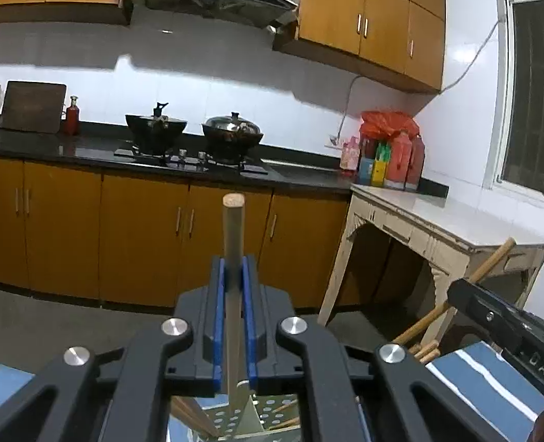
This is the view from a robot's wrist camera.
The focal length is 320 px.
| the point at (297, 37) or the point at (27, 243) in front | point at (27, 243) |
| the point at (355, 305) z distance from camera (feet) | 6.2 |
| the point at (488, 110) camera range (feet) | 4.9 |
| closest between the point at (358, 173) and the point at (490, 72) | point at (490, 72) |
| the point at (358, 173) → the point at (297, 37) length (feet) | 3.2 |
